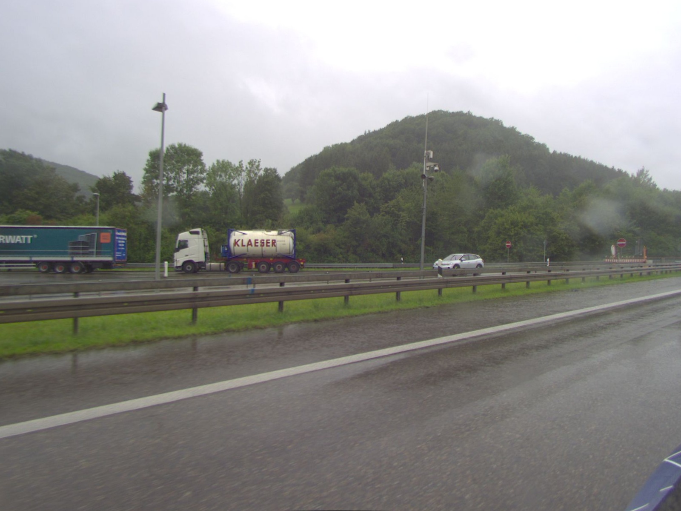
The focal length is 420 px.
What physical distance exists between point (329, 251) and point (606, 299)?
62.7m

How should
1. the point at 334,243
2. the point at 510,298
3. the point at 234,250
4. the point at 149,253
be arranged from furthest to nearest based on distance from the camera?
the point at 334,243, the point at 149,253, the point at 234,250, the point at 510,298

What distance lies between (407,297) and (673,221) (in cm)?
9009

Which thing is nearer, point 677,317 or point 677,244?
point 677,317

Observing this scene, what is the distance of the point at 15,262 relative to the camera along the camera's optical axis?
3546 centimetres

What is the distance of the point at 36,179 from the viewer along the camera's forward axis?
7832 cm

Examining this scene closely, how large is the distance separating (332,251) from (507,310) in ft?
212

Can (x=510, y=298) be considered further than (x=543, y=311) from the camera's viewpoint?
Yes

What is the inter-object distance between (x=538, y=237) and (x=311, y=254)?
36.6 m

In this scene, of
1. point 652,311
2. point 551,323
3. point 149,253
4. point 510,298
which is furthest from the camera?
point 149,253

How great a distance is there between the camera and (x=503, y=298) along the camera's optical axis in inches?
558

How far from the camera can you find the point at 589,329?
27.1ft

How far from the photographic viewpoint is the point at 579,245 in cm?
5710

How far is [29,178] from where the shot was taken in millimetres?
77797

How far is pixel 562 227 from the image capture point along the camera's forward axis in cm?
5567

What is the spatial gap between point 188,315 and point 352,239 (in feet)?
222

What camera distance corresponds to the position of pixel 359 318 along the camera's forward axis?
9754 millimetres

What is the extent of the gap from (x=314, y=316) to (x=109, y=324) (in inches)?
166

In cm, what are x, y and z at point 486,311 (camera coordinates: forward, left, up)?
(1079, -372, -136)

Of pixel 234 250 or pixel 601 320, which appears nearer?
pixel 601 320

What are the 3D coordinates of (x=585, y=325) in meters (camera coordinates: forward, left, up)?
(8.72, -5.02, -1.38)

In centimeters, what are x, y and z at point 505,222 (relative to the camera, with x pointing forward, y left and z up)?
(5583, -2175, 423)

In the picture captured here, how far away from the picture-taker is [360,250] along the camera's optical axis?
77.3 m
